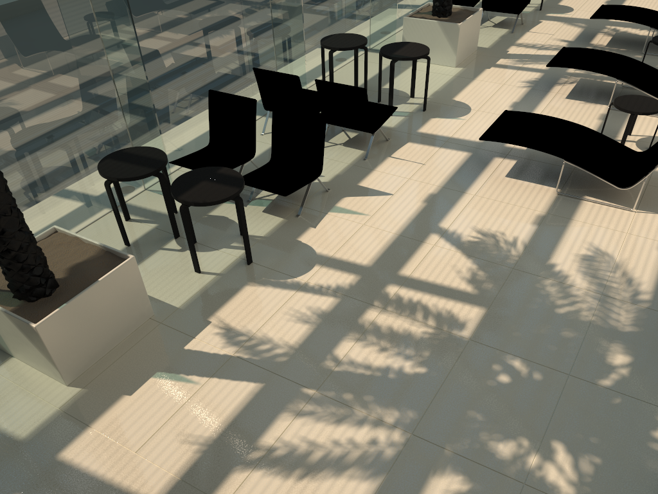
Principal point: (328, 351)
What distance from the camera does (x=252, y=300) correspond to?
17.0 ft

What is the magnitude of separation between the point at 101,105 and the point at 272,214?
2.06 metres

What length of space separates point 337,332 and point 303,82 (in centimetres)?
482

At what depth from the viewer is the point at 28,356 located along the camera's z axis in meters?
4.53

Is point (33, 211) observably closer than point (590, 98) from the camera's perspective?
Yes

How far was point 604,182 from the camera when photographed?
6.50m

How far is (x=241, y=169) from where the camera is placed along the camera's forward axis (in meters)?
6.54

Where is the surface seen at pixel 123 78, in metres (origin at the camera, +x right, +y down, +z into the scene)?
(-2.11, -2.80, 5.75)

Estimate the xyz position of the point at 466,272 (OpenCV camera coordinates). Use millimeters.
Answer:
(1318, -758, 5383)

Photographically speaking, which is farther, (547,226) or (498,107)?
(498,107)

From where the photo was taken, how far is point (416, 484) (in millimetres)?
3759

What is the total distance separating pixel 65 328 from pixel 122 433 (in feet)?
3.06

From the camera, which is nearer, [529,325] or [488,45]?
[529,325]

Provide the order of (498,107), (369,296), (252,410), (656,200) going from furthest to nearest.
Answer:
(498,107)
(656,200)
(369,296)
(252,410)

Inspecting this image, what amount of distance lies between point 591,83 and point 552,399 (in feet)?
21.9

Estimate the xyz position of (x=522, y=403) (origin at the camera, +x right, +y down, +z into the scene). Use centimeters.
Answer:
(145, 39, 422)

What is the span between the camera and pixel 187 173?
537 cm

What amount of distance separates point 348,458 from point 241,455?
0.76 meters

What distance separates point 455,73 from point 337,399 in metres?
7.14

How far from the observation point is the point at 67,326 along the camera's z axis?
4.29m

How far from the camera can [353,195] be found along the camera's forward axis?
6.48 meters

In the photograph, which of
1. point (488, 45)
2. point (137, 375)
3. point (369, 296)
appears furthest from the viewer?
point (488, 45)

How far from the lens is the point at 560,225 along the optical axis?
590 centimetres
